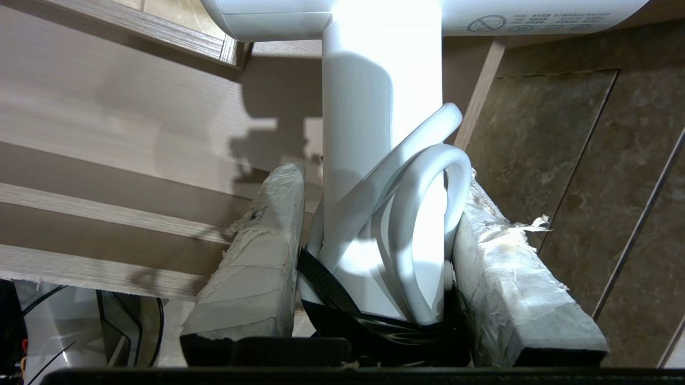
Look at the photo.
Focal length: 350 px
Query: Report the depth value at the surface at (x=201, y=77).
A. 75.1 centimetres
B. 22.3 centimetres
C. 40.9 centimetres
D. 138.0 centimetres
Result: C
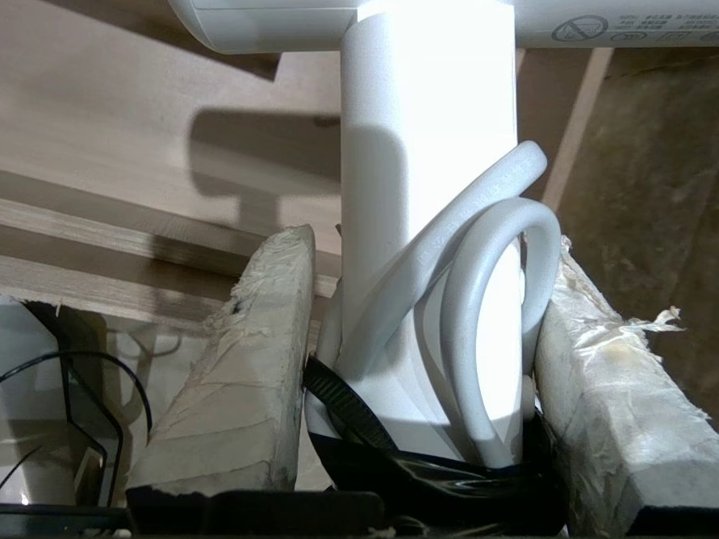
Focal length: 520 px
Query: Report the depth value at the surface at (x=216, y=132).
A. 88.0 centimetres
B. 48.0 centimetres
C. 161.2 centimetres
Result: B
